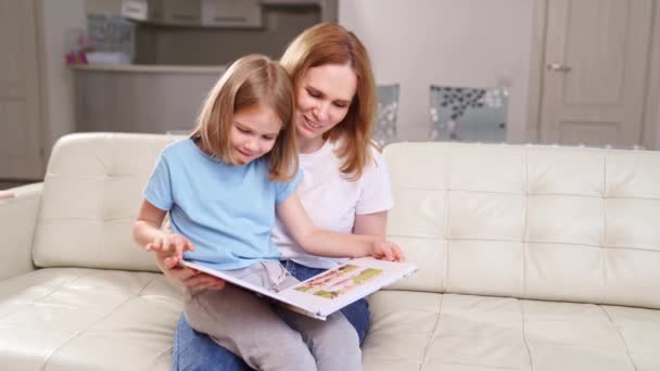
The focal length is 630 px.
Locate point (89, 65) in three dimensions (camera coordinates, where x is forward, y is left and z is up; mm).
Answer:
(5230, 2002, 999)

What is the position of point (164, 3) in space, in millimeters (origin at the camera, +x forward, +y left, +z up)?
(6984, 1841, 2022)

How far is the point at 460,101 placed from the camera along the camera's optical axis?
3691mm

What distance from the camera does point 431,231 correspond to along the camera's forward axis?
174cm

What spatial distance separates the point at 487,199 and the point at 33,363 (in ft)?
3.88

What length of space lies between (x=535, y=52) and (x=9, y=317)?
15.2 ft

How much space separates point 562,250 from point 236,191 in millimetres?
898

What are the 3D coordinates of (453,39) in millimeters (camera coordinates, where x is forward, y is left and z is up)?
(5215, -1023, 1212)

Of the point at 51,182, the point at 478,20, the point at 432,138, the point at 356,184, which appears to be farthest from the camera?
the point at 478,20

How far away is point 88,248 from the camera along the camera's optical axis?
5.93 feet

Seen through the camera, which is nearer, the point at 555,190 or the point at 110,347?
the point at 110,347

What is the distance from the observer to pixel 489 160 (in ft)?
5.79

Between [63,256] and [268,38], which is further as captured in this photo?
[268,38]

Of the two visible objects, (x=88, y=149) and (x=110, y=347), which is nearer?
(x=110, y=347)

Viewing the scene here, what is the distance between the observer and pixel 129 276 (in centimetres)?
177

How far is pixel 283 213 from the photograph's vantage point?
1.42 metres

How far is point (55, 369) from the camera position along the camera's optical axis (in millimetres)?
1273

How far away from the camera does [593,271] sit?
64.4 inches

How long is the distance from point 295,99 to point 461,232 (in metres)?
0.63

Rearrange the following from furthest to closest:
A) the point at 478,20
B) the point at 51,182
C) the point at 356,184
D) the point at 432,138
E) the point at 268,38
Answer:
1. the point at 268,38
2. the point at 478,20
3. the point at 432,138
4. the point at 51,182
5. the point at 356,184

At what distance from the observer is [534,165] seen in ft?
5.69

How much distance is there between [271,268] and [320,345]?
22 centimetres

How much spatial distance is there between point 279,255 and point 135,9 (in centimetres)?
532
